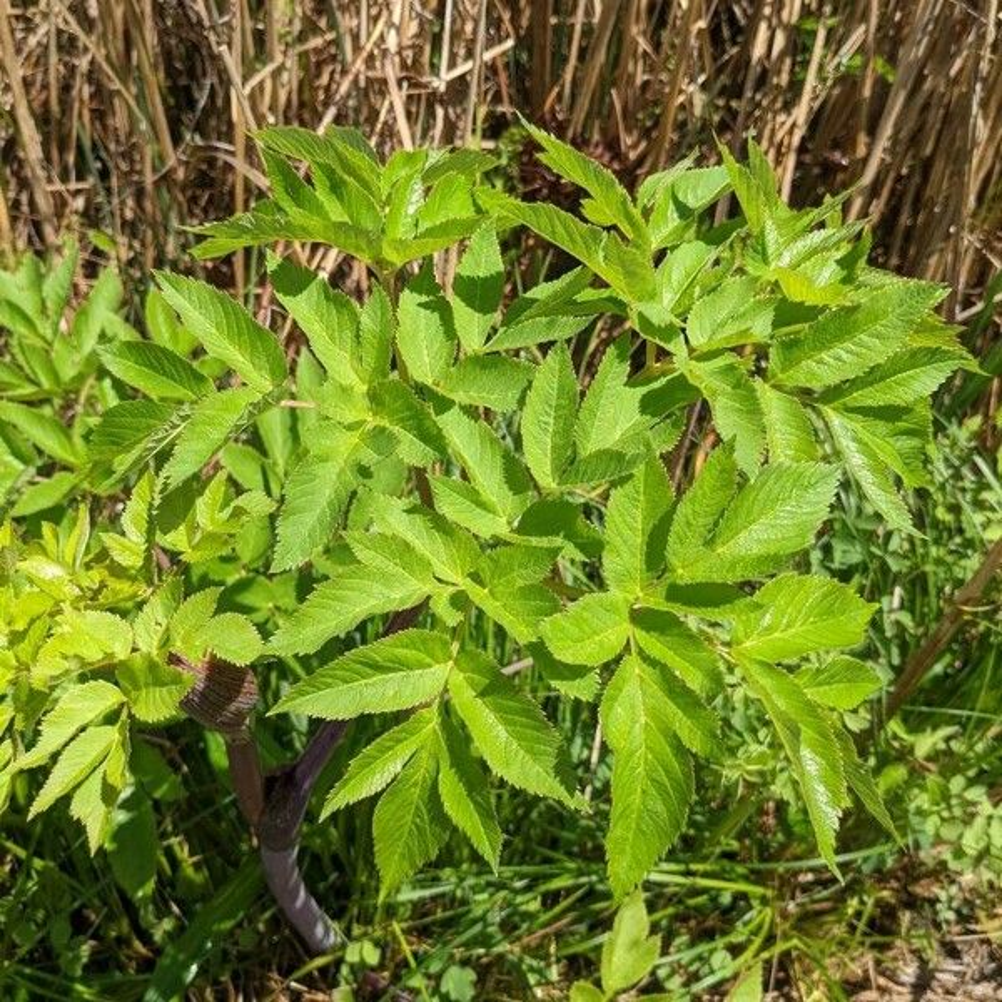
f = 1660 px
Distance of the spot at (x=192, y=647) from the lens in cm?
57.9 centimetres

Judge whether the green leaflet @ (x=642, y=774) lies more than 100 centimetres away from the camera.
no

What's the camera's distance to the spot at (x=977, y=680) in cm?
90.6 centimetres

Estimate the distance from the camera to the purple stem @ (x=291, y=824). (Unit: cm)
69.2 centimetres

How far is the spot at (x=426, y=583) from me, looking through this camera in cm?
56.6 centimetres

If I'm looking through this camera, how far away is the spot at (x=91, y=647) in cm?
57.3 centimetres

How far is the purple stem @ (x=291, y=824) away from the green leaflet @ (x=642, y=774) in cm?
20.9 centimetres

